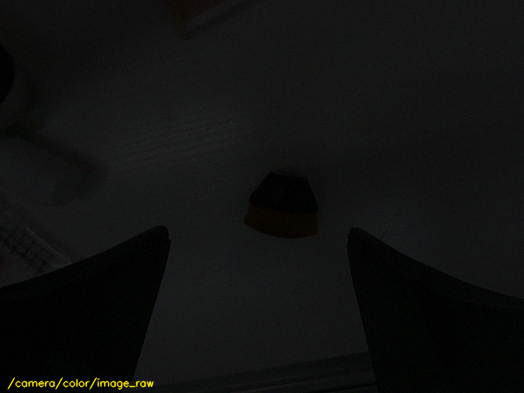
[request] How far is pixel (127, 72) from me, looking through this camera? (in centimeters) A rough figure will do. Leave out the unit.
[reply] 21
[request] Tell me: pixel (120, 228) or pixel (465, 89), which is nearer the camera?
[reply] pixel (465, 89)
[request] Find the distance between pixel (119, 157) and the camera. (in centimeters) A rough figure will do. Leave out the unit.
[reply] 22
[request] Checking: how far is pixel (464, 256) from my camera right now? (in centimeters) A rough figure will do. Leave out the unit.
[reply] 21
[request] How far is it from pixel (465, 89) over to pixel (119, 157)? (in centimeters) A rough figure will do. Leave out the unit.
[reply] 23
